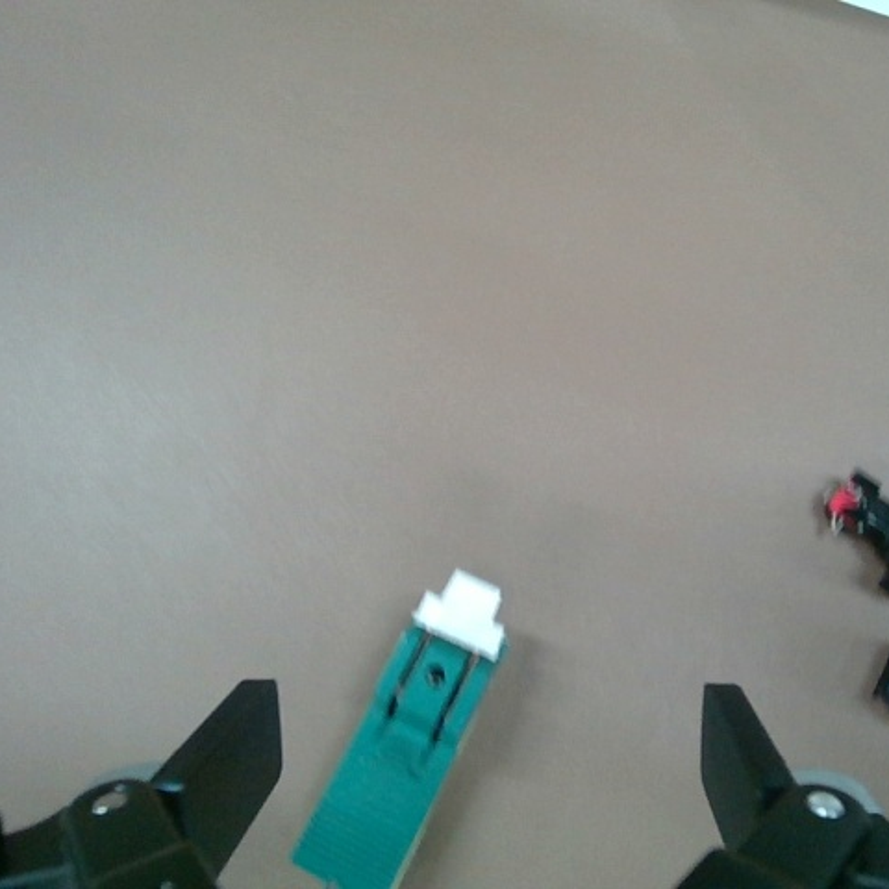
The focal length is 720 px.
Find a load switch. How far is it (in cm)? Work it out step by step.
Position in the image: (402, 760)
Opposite edges: (365, 712), (455, 757)
Span in pixels = sqrt((455 - 365)^2 + (757 - 712)^2) = 101 px
Physical span ≈ 4.3 cm
Depth = focal length * physical span / span in pixels = 720 * 4.3 / 101 = 30.7 cm
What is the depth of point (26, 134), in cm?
43.8
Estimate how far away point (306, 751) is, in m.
0.329
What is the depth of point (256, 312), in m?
0.407
